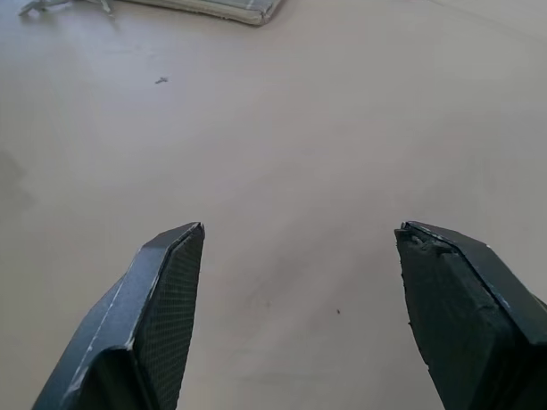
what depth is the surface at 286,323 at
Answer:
Roughly 13.9 centimeters from the viewpoint.
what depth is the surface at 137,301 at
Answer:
Roughly 6.3 centimeters from the viewpoint.
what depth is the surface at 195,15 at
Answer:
Roughly 30.8 centimeters from the viewpoint.
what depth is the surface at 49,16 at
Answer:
Roughly 32.8 centimeters from the viewpoint.
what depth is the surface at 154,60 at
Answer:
Roughly 27.3 centimeters from the viewpoint.
